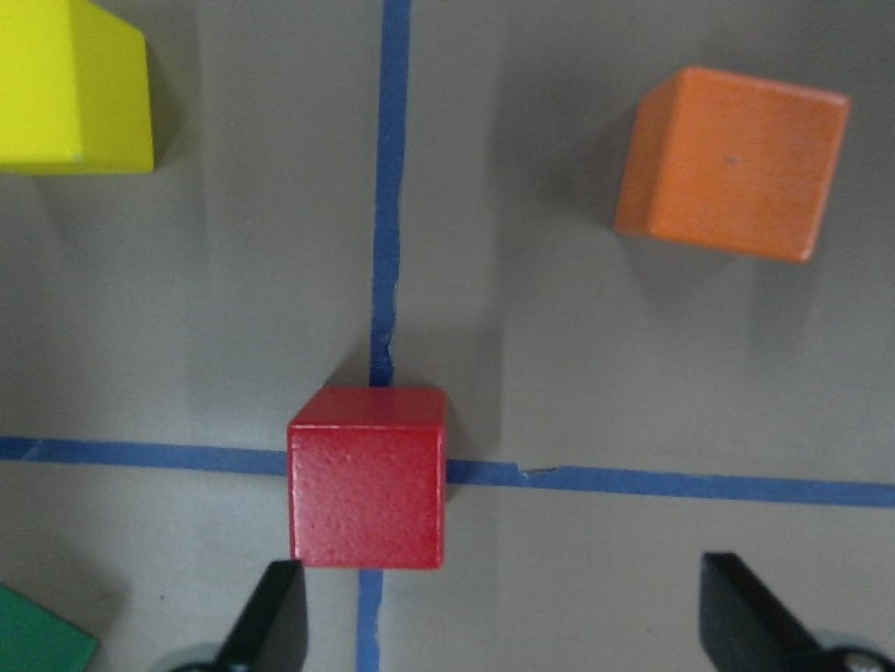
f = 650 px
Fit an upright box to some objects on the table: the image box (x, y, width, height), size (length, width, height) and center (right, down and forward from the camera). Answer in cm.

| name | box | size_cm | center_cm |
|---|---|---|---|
| orange cube | [615, 67, 235, 195] | [5.1, 4.8, 4.9] | [8.5, -5.3, 20.9] |

